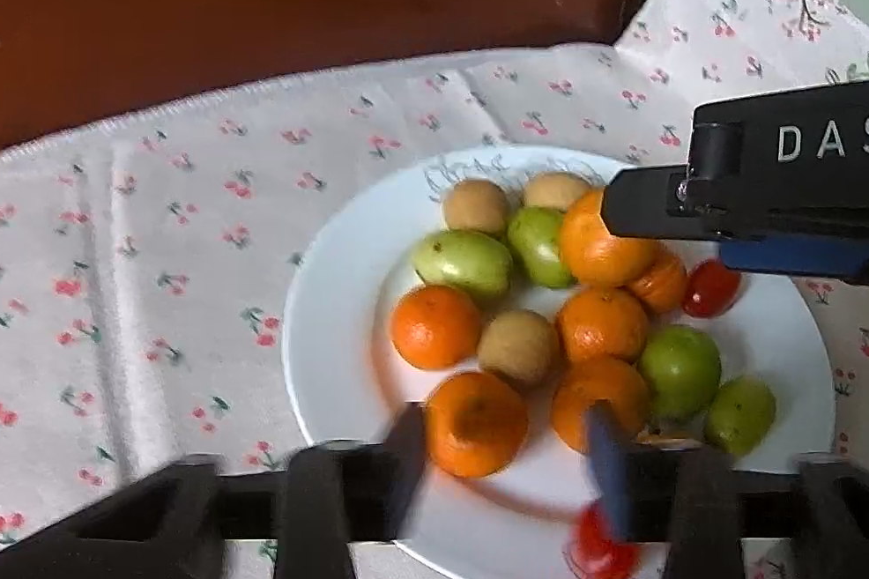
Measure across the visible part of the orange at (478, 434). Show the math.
Real size ≈ 3.3 cm
Edges: (478, 371), (478, 479)
Apparent size = 479 − 371 = 108 px
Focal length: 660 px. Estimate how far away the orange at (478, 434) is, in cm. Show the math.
Distance from the camera = focal length × real size ÷ apparent size = 660 × 3.3 ÷ 108 = 20.2 cm
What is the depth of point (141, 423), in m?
0.193
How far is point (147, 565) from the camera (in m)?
0.062
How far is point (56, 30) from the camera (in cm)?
24.1
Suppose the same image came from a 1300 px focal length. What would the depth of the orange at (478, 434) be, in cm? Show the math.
Distance from the camera = focal length × real size ÷ apparent size = 1300 × 3.3 ÷ 108 = 39.7 cm
